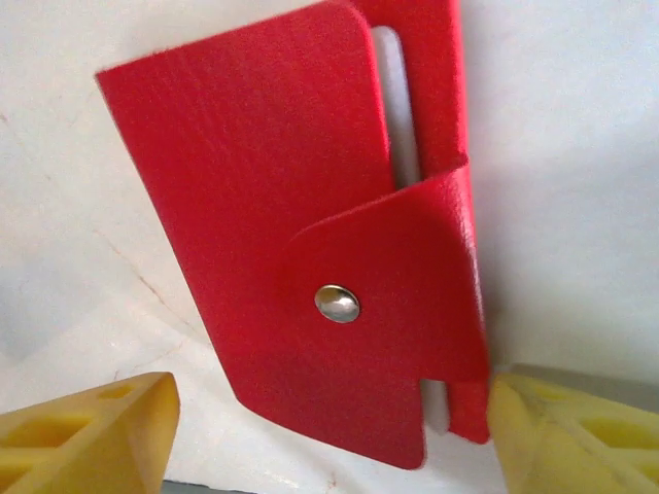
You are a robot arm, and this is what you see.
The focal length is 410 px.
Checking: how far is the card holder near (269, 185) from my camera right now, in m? 0.083 m
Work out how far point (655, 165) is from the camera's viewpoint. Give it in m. 0.065 m
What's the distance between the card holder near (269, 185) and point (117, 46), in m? 0.058 m
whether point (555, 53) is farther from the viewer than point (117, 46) no
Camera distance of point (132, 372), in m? 0.193 m
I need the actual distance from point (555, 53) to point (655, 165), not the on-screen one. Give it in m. 0.024 m
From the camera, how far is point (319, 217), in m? 0.081 m
